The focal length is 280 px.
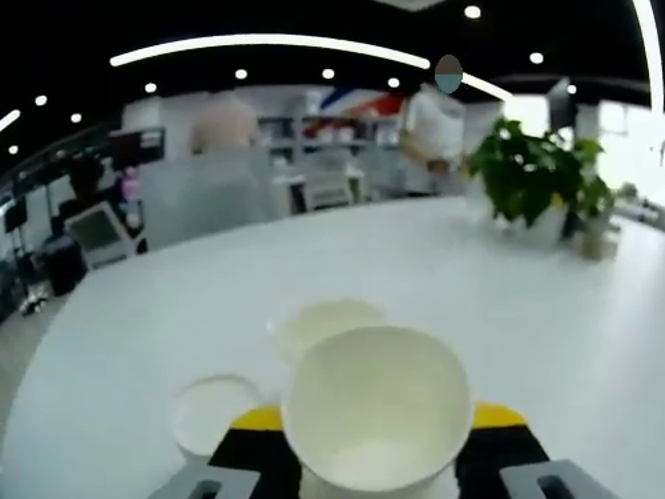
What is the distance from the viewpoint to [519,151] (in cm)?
46.6

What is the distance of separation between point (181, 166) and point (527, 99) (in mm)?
6274

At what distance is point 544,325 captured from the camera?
0.888 feet

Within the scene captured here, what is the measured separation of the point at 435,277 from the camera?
43.2 centimetres

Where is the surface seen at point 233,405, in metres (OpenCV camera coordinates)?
(-0.052, 0.074, 0.119)

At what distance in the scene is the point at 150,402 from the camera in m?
0.209

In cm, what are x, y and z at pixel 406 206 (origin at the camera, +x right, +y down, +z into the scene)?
(27.5, -16.4, 104.1)

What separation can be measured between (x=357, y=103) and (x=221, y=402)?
19.778 ft

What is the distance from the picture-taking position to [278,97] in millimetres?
4629

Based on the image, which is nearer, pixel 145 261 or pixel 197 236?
pixel 145 261

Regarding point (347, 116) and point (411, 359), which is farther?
point (347, 116)

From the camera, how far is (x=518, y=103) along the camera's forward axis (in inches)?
175.67

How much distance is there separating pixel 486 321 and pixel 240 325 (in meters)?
0.308

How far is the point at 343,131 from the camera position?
5.239 meters

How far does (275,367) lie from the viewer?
0.260 m

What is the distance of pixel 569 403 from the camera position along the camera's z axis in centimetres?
15.5

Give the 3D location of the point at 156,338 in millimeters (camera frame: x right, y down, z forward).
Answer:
(-243, 109, 316)

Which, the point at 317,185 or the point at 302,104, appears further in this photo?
the point at 302,104

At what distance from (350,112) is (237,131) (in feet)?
13.146

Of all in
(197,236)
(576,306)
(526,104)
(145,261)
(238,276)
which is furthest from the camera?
(526,104)

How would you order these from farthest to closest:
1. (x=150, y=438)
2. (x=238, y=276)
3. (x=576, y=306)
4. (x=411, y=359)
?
(x=238, y=276) → (x=576, y=306) → (x=150, y=438) → (x=411, y=359)

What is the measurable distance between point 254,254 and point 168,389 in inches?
15.69

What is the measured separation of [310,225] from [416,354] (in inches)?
28.67
